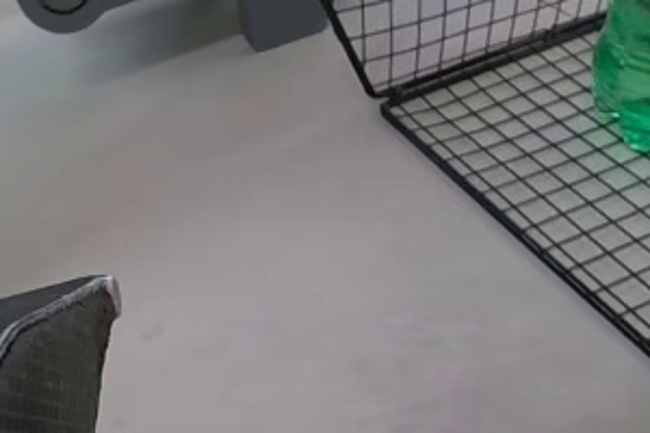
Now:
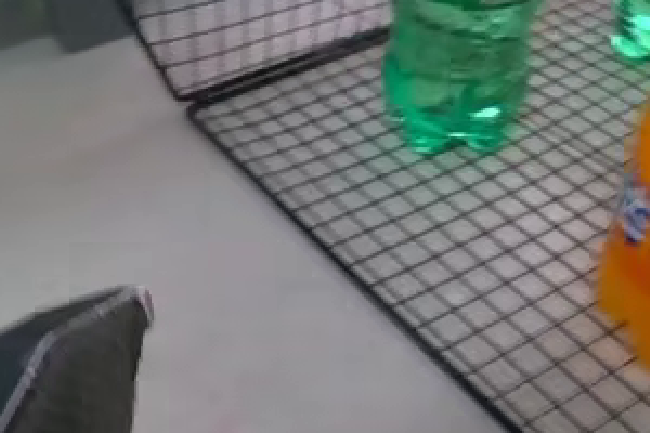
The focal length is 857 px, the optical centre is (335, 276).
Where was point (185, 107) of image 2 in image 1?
[379, 103]
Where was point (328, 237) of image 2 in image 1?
[541, 239]
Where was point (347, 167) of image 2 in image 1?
[557, 165]
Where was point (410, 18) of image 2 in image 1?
[634, 3]
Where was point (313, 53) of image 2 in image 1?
[511, 46]
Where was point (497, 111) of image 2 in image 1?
out of view
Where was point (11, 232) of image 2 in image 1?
[211, 231]
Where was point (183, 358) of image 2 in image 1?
[395, 364]
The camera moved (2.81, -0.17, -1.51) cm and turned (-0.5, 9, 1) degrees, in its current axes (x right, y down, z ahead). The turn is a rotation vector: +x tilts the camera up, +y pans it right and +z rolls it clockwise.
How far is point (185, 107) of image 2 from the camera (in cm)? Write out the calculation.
Same point in image 1: (379, 103)
Lens distortion: small
Without the rotation = (379, 103) rotated by (0.5, -9, -1) degrees = (241, 95)
Parallax in x = 241 − 185 = 56 px
Pixels from centre = 241 − 335 = -94 px
Depth = (focal length × move right − pixels from centre × move ahead) / parallax = (857 × 2.81 − (-94) × (-1.51)) / 56 = (2408.17 − 141.94) / 56 = 2266.23 / 56 = 40.5 cm
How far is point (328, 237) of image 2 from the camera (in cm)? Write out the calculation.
Same point in image 1: (541, 239)
Lens distortion: small
Without the rotation = (541, 239) rotated by (0.5, -9, -1) degrees = (402, 230)
Parallax in x = 402 − 328 = 74 px
Pixels from centre = 402 − 335 = 67 px
Depth = (focal length × move right − pixels from centre × move ahead) / parallax = (857 × 2.81 − 67 × (-1.51)) / 74 = (2408.17 − (-101.17)) / 74 = 2509.34 / 74 = 33.9 cm
